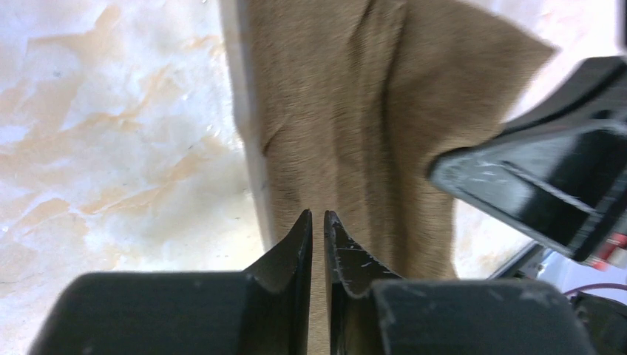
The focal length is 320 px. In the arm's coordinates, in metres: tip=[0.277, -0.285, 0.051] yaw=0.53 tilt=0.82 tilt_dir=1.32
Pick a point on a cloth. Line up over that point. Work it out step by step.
Cloth: at (390, 78)
Going straight down, the gripper lands at: (289, 201)
Error right in the picture: about 0.063 m
Error up in the picture: about 0.063 m
Picture right, in the arm's axes = (cos(yaw), sin(yaw)) = (cos(0.53), sin(0.53)) = (0.863, 0.506)
Picture up, in the arm's axes = (-sin(yaw), cos(yaw)) = (-0.506, 0.863)
Move = error right * picture right + error up * picture up = 0.063 * (0.863, 0.506) + 0.063 * (-0.506, 0.863) = (0.022, 0.086) m
New position = tip + move = (0.277, -0.285) + (0.022, 0.086) = (0.299, -0.199) m
Distance to move = sqrt(0.022^2 + 0.086^2) = 0.089 m
Lined up before the move (within 0.02 m)? 0.089 >= 0.02, so no
